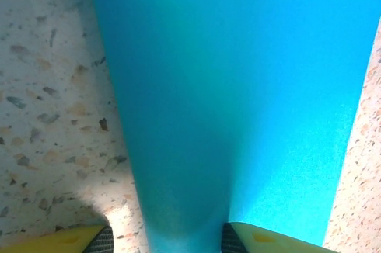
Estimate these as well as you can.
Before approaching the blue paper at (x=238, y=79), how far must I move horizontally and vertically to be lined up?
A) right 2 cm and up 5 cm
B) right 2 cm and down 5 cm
A

